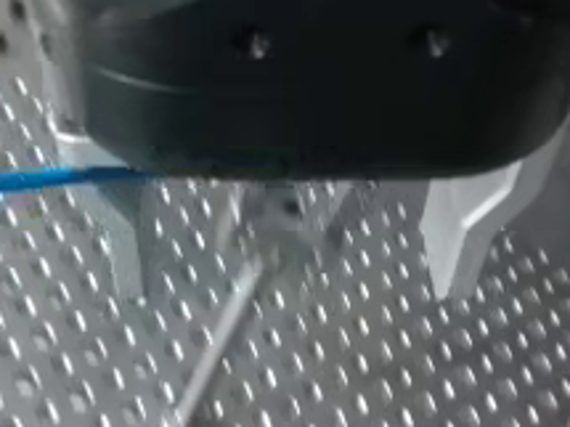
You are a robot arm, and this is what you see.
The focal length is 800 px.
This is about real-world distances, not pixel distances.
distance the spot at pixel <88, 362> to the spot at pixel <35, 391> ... 2.3cm
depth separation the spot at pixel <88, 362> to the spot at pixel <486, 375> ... 6.5cm
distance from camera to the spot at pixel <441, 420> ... 34.1cm
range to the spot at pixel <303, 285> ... 36.6cm
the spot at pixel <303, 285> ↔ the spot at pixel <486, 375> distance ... 9.1cm
